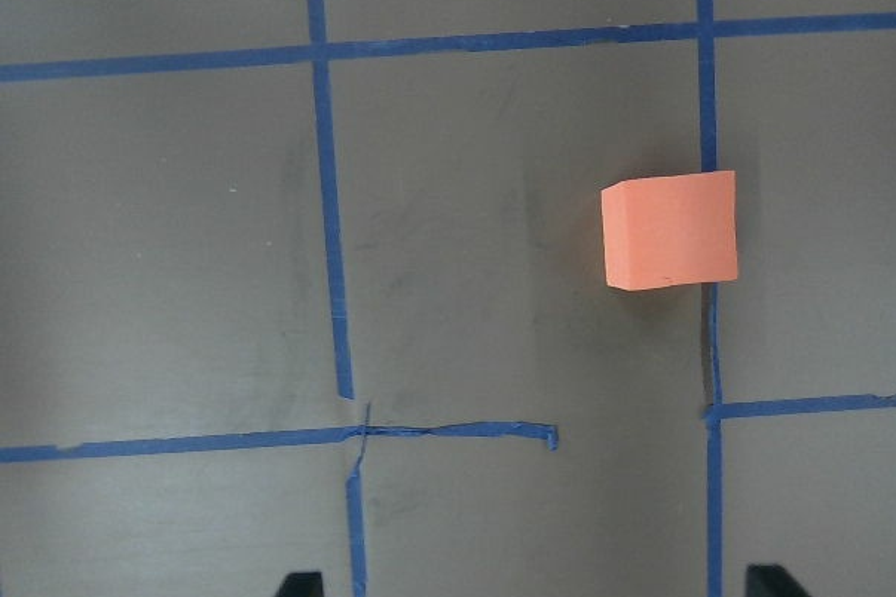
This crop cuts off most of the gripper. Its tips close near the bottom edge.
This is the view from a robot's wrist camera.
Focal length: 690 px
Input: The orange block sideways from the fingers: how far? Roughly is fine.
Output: right 0.09 metres
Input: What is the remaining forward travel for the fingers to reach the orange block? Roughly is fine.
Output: 0.23 metres
